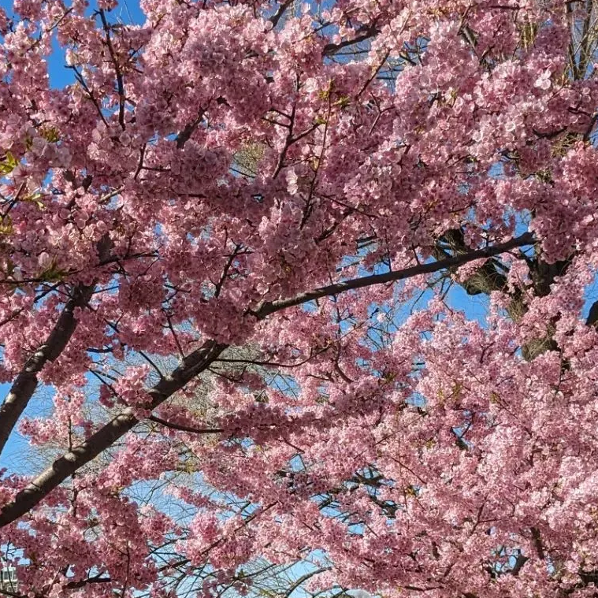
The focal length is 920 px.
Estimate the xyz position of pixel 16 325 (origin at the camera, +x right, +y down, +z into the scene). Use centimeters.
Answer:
(-174, 16, 553)

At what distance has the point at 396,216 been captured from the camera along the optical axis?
4.93 meters

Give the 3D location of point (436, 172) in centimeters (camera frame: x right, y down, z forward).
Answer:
(74, -68, 525)

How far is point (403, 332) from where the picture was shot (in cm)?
992

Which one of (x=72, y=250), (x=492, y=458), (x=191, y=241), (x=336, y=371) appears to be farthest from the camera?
(x=336, y=371)

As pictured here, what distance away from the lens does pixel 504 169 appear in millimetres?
6388

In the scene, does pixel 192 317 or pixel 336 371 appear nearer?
pixel 192 317

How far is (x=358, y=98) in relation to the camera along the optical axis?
5051mm

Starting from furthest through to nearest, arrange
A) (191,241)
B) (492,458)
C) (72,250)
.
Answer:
1. (492,458)
2. (191,241)
3. (72,250)

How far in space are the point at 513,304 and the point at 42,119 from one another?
698 centimetres

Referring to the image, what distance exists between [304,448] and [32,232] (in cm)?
438

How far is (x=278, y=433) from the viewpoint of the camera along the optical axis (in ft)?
17.8

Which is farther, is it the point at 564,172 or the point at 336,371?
the point at 336,371

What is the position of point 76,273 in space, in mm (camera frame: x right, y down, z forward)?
(-1068, -121, 4356)

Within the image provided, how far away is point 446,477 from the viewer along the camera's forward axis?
22.3 ft

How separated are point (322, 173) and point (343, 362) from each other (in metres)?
3.46

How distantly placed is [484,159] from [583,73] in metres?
6.40

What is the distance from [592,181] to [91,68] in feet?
9.35

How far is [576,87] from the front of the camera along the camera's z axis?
20.5 feet

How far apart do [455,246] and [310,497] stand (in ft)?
8.49

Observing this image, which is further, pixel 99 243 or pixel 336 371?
pixel 336 371

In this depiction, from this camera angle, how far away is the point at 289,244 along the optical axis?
424 cm

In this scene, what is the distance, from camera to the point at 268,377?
1121 centimetres
